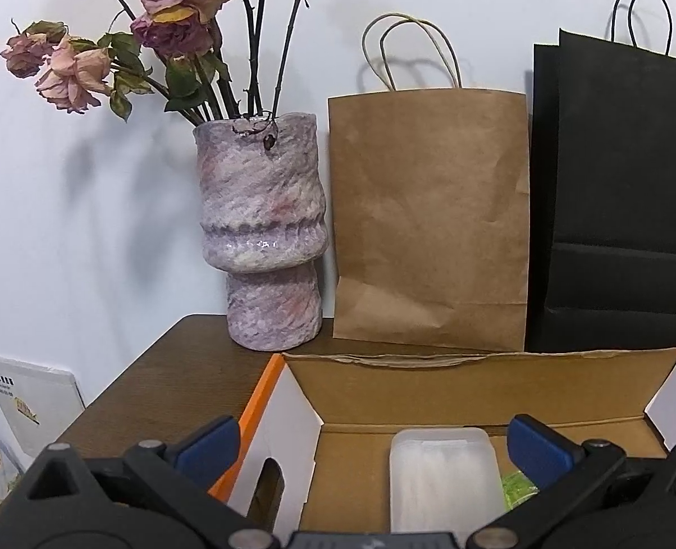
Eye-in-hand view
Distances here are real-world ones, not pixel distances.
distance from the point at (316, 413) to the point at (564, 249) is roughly 26 cm
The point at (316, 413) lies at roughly 31 cm from the camera.
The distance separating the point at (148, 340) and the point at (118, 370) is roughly 12 cm.
